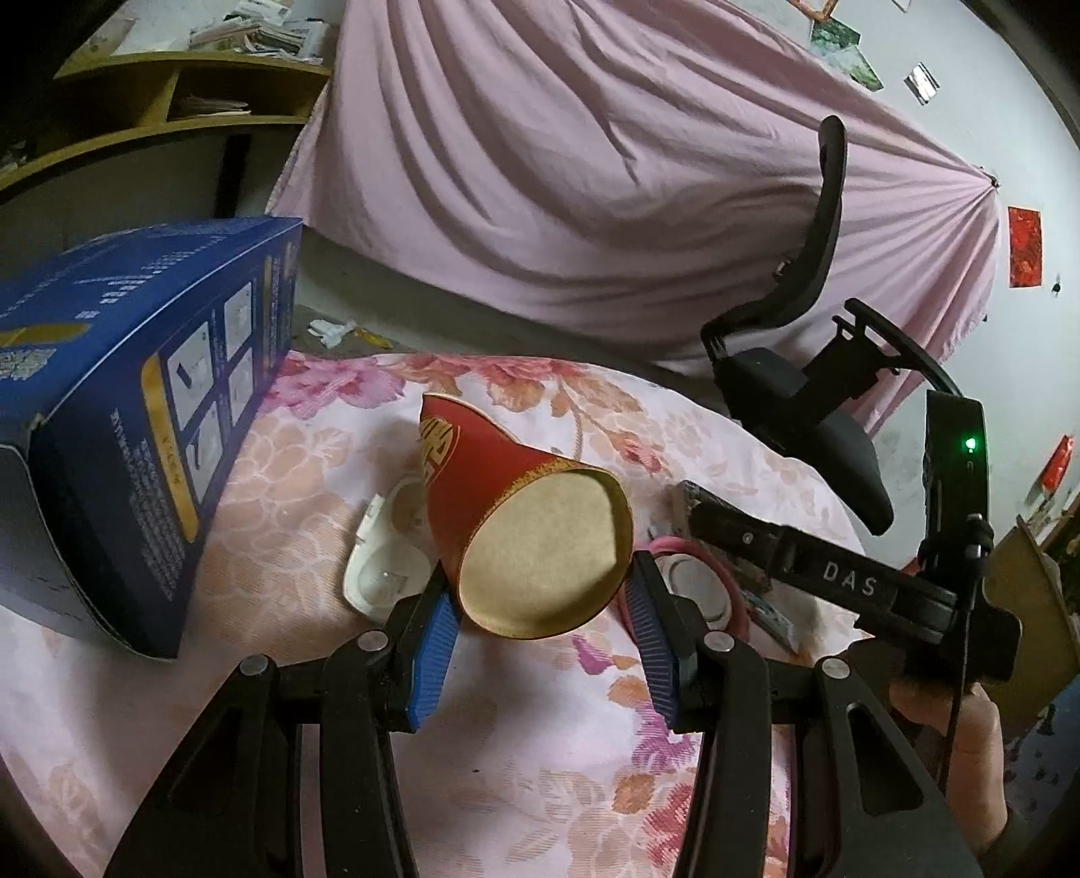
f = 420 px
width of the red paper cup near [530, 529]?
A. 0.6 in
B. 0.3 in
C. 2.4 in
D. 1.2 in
C. 2.4 in
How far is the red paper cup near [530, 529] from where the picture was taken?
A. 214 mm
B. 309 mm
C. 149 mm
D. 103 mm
D. 103 mm
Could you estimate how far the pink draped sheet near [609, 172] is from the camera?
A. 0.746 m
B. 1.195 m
A. 0.746 m
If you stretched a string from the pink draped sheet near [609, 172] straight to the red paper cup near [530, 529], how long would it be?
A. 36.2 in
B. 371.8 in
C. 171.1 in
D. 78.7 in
A. 36.2 in
